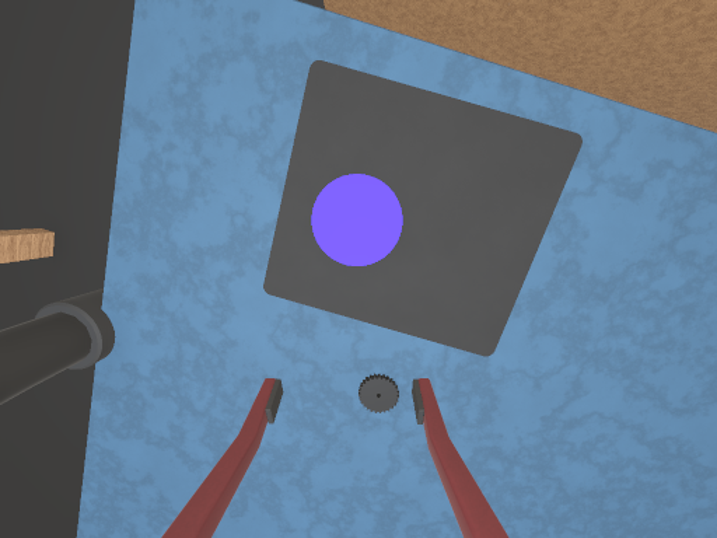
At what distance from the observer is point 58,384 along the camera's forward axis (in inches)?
50.84

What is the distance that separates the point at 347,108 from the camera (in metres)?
0.298

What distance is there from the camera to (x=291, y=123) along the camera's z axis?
305 mm

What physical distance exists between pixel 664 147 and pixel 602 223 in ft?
0.292

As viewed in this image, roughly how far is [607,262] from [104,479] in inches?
28.89

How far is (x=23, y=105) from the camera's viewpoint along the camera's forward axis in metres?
1.047

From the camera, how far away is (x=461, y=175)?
30.4 cm

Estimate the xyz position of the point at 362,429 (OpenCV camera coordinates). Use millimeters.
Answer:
(5, 213, 377)

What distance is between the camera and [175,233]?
338 millimetres

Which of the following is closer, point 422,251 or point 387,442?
point 422,251

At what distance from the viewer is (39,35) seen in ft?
3.263

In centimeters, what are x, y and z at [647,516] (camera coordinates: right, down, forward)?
(38.4, 32.8, 37.8)

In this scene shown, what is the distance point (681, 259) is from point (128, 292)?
0.642 m

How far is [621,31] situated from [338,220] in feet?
2.511

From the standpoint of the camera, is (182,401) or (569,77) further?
(569,77)

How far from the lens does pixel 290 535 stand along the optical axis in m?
0.422
